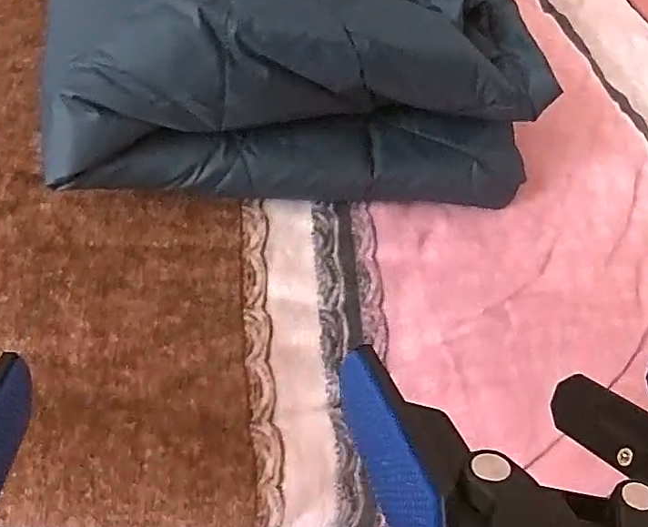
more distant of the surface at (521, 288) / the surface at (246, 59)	The surface at (521, 288).
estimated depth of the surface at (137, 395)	21.8 centimeters.
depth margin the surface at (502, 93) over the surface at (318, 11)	3.7 centimeters.
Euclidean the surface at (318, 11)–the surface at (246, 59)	3.9 centimeters.
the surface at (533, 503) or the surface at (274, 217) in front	The surface at (533, 503).
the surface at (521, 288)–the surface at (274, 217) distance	15.7 centimeters.
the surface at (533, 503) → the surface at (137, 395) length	18.0 centimeters.
